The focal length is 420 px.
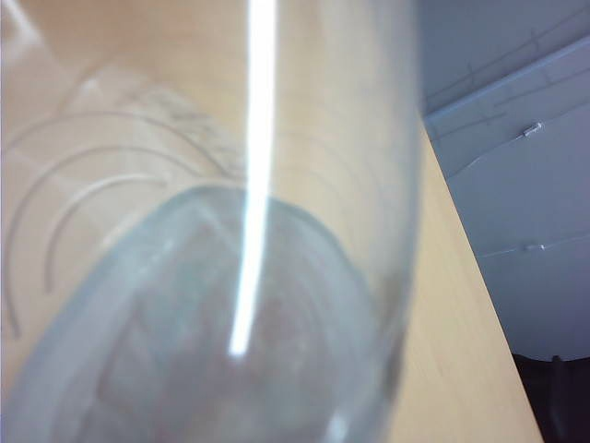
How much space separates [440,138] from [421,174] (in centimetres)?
129.3

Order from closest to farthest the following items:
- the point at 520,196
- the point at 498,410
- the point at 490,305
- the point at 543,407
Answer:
the point at 498,410 < the point at 490,305 < the point at 543,407 < the point at 520,196

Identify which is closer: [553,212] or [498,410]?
[498,410]

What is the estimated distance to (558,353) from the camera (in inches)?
61.82

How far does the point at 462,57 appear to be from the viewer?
63.09 inches

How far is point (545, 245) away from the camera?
153.6cm

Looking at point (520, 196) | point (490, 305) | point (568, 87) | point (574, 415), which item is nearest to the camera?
point (490, 305)

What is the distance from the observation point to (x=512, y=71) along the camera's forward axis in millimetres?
1510

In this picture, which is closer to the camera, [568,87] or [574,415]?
[574,415]

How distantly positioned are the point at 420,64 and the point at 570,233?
0.848 metres

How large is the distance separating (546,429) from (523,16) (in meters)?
1.303

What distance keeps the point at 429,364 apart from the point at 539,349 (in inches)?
58.62

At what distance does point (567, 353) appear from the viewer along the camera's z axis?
1.552 metres

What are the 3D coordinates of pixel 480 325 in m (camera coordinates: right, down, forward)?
(0.217, 0.126, 0.507)

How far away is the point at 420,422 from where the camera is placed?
14.17 inches

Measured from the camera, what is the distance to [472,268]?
54.0 cm

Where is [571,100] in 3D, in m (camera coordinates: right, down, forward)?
(0.916, -0.406, 1.423)

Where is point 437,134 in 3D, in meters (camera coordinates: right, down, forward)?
(0.559, -0.350, 1.713)

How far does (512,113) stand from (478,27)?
1.110 ft

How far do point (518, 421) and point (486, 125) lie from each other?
52.00 inches

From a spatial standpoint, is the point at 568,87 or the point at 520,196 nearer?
the point at 568,87

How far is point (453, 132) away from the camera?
1674mm

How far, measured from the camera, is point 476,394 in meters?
0.445
